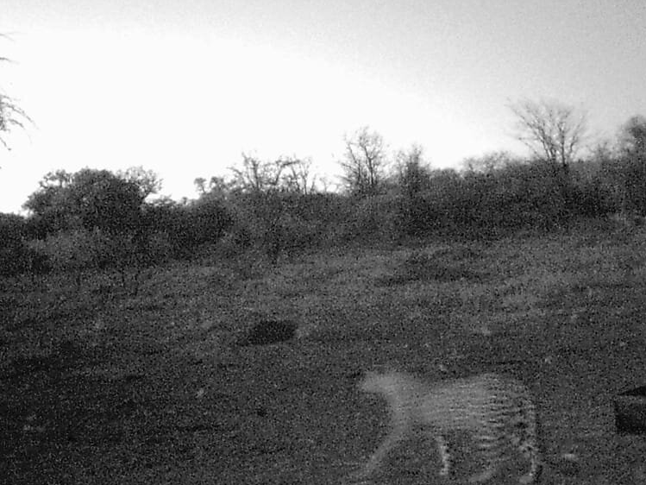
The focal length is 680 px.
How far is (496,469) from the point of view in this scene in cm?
518

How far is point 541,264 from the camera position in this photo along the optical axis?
17.6 meters

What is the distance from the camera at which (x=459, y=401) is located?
7.21 meters

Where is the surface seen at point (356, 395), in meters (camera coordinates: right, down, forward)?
(0.40, 1.79, 7.89)

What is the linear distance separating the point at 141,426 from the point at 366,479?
2.81m

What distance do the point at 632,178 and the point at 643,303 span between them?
18.8 meters

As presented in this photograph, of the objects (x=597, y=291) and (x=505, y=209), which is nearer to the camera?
(x=597, y=291)

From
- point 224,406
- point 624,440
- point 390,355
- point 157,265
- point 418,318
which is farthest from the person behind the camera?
point 157,265

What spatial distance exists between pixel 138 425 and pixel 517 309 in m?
7.34

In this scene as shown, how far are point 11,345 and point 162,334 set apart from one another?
8.43 feet

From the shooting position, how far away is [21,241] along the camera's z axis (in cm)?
2982

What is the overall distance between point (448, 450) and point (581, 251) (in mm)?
15196

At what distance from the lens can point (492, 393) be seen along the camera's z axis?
24.4 feet

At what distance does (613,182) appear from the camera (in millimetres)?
28899

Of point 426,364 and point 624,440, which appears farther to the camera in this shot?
point 426,364

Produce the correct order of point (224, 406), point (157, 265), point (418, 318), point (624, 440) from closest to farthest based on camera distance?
point (624, 440)
point (224, 406)
point (418, 318)
point (157, 265)

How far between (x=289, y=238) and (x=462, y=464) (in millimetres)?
23346

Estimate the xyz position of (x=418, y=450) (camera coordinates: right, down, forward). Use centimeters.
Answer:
(84, 181, 583)

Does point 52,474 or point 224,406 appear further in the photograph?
point 224,406

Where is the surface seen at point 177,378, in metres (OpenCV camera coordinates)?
(-1.96, 1.83, 9.24)

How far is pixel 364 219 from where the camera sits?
33.8 m

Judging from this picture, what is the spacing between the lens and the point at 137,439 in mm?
6597

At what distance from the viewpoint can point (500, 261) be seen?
64.0ft
